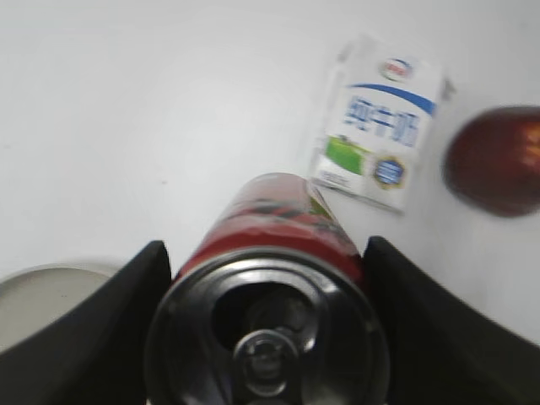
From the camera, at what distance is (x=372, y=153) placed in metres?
0.263

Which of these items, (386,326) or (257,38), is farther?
(257,38)

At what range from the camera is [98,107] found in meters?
0.319

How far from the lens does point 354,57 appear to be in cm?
27.1

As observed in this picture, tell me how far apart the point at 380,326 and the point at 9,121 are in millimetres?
336

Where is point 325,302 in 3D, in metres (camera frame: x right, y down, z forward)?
(0.011, 0.024, 0.087)

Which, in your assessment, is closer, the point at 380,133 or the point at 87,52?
the point at 380,133

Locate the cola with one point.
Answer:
[278,228]

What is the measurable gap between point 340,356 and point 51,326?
2.24 inches

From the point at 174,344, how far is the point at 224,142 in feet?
0.768

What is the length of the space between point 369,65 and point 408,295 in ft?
0.691

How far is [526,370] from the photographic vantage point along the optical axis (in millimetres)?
61

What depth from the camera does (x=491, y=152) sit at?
241 millimetres

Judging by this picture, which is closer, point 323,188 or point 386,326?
point 386,326

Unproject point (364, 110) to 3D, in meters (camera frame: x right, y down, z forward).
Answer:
(0.059, -0.049, 0.265)

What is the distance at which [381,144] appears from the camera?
26.3 centimetres

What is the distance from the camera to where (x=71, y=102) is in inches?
12.61

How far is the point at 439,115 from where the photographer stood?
0.302m
